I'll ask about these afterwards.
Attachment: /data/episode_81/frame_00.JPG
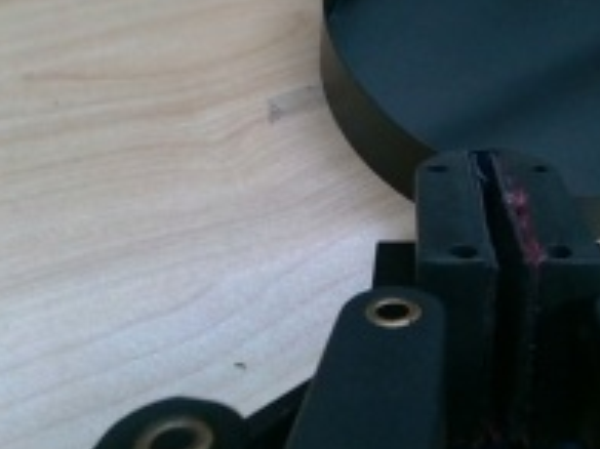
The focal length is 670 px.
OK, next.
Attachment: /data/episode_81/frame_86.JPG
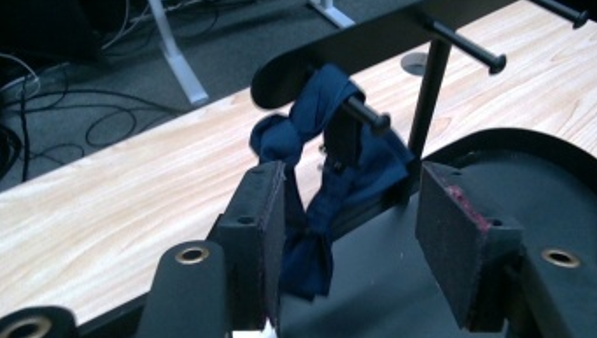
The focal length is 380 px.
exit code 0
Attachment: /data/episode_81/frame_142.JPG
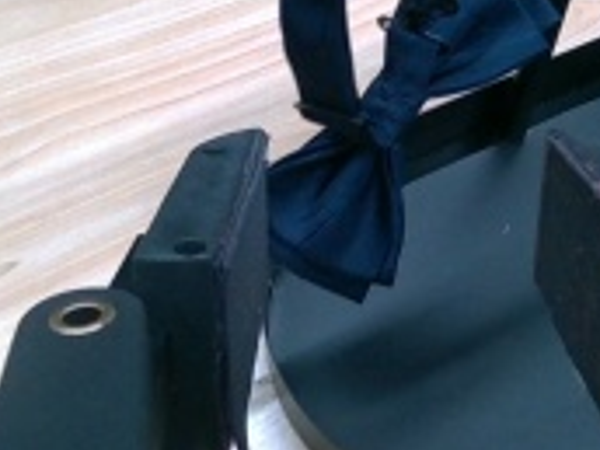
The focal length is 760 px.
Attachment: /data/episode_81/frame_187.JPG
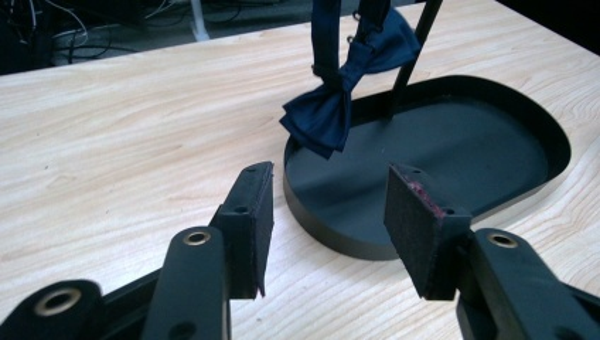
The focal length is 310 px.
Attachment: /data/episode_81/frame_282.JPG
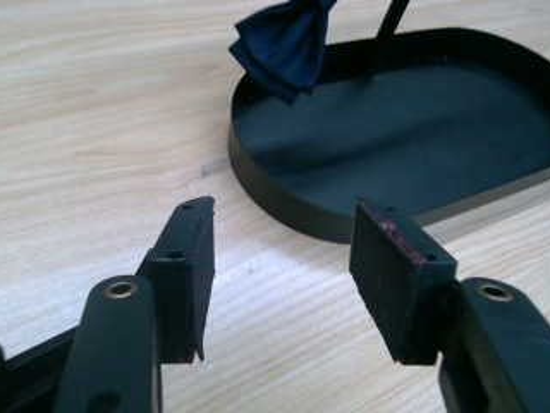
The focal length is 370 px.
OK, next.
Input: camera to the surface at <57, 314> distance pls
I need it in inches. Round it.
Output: 7
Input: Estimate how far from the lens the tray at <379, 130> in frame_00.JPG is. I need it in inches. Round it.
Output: 8
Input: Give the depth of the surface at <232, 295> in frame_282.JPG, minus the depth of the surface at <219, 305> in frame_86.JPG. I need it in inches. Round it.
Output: 6
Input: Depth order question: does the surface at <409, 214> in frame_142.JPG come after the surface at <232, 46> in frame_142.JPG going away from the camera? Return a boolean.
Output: false
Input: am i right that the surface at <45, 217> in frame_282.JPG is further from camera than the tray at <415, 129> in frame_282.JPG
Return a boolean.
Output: false
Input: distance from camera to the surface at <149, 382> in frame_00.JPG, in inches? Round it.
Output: 7
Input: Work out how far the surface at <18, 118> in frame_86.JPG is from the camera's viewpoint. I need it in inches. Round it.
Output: 57
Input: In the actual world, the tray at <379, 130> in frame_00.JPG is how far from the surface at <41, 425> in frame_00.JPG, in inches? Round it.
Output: 5
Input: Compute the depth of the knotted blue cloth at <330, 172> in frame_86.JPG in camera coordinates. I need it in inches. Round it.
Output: 8
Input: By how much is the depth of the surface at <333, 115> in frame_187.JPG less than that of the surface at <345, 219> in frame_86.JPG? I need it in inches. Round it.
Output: 3
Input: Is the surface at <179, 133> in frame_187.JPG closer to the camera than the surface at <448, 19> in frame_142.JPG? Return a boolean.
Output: false
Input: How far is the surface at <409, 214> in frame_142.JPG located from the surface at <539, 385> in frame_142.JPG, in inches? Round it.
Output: 3
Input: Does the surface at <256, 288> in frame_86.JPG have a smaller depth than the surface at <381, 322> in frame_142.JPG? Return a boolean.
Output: true
